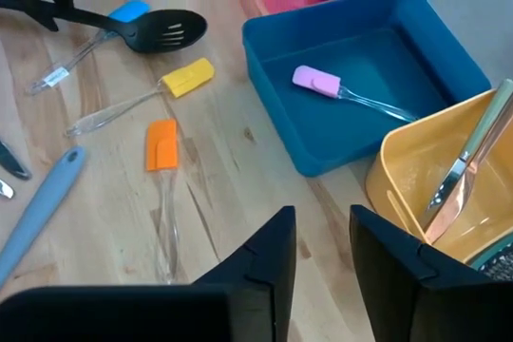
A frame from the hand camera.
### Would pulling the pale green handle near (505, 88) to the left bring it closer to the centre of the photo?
yes

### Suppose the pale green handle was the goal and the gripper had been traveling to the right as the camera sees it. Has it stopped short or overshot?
stopped short

